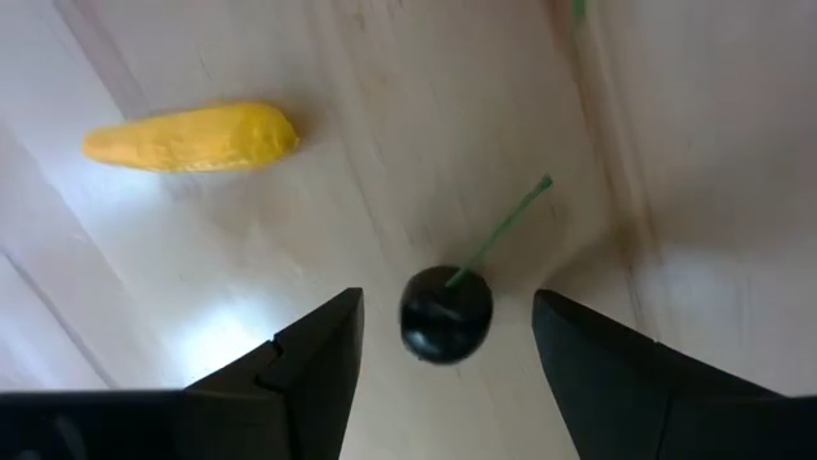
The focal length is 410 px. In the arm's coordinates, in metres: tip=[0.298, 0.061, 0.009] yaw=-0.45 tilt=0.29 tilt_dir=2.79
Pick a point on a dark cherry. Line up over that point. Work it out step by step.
Dark cherry: pixel (446, 313)
Spot straight below the gripper: (450, 306)
Error right in the image ~ 0.000 m
Error up in the image ~ 0.002 m
Image right, in the arm's axes = (cos(yaw), sin(yaw)) = (cos(-0.45), sin(-0.45)) = (0.900, -0.435)
Image up, in the arm's axes = (-sin(yaw), cos(yaw)) = (0.435, 0.900)
Move = error right * image right + error up * image up = 0.000 * (0.900, -0.435) + 0.002 * (0.435, 0.900) = (0.001, 0.002) m
New position = tip + move = (0.298, 0.061) + (0.001, 0.002) = (0.299, 0.063) m
Distance to move = sqrt(0.001**2 + 0.002**2) = 0.002 m
Lined up before moving (within 0.02 m)? 0.002 < 0.02, so yes
